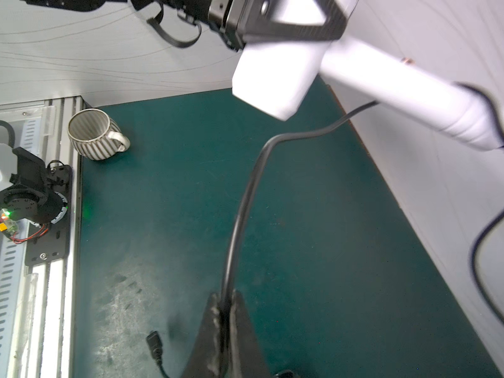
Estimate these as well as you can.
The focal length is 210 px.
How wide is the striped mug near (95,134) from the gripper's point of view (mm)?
About 100 mm.
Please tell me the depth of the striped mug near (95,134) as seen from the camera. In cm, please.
Looks like 49.4 cm.
